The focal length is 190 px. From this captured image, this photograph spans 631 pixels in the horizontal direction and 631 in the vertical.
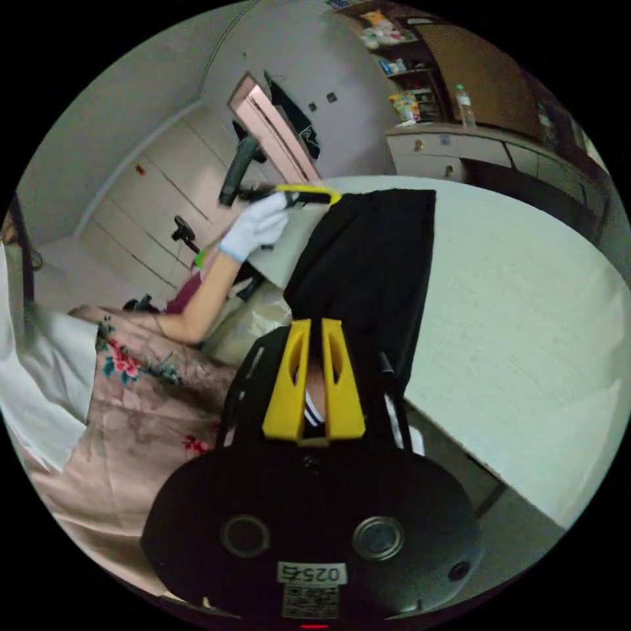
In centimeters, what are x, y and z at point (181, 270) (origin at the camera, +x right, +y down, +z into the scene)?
(-232.4, -86.6, 256.5)

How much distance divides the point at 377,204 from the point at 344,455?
0.424 metres

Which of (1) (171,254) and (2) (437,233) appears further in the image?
(1) (171,254)

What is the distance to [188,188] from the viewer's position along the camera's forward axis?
204.6cm

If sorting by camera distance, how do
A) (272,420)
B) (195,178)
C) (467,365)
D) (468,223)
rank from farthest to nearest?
(195,178) > (468,223) > (467,365) > (272,420)

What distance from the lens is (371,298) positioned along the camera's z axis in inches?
9.71

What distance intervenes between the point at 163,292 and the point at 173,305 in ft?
8.536

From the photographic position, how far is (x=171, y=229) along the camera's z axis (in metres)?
2.189

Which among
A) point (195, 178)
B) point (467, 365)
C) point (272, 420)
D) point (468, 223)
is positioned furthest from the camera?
point (195, 178)

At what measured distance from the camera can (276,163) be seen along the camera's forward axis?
2183mm

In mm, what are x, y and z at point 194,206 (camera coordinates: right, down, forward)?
(-2007, -1867, 2252)

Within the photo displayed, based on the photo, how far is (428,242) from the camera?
245 mm

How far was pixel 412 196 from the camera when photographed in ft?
1.030

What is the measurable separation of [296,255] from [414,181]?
14.33 inches

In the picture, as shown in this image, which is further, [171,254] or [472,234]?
[171,254]

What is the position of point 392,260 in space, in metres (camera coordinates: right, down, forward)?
(0.112, -0.093, 0.260)

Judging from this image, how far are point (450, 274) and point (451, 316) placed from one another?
0.223 feet

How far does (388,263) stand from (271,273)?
0.267 metres

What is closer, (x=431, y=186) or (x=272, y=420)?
(x=272, y=420)

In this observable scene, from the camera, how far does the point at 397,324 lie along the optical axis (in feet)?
0.693

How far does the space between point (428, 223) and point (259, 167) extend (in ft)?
11.488

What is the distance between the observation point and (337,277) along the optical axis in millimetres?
292

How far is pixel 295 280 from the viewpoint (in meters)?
0.337
